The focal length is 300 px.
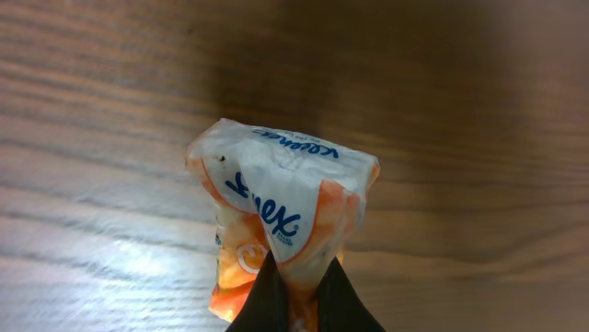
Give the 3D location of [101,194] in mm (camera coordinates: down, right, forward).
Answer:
(13, -83, 130)

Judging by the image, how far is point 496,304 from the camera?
223 millimetres

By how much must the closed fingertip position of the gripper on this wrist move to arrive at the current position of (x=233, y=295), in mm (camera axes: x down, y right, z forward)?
(13, -21, 14)

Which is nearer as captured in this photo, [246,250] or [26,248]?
[246,250]

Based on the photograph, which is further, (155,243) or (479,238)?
(479,238)

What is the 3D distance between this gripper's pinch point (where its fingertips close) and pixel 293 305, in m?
0.017

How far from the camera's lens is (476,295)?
215 mm

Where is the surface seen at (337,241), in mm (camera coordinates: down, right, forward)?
(20, 12, 77)

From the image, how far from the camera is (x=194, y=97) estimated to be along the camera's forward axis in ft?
0.438

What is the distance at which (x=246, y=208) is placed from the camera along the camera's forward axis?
3.60 inches

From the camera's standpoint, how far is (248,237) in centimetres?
10.0

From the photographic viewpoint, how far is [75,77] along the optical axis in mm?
119

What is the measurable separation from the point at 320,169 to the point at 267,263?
30 millimetres

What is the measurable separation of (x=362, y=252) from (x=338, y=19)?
0.128 metres

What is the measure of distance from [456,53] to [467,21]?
0.060ft

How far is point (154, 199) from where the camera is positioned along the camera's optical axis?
137 mm

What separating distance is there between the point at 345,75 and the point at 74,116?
0.124 m

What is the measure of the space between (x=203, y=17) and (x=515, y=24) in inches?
7.13

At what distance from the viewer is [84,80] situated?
0.394ft

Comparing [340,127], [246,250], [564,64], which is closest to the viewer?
[246,250]

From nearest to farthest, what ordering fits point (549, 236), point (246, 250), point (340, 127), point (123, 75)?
point (246, 250) → point (123, 75) → point (340, 127) → point (549, 236)

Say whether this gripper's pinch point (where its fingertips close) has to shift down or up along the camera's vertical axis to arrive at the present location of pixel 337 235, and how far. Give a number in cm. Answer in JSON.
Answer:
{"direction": "up", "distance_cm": 1.7}

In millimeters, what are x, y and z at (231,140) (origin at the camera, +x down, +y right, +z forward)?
(-7, -17, 85)

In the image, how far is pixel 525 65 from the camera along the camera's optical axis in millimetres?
186

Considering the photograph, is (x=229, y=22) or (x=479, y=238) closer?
(x=229, y=22)

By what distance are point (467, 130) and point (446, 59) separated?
0.046 m

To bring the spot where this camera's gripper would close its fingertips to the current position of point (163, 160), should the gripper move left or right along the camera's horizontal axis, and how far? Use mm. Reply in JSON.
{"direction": "left", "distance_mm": 58}
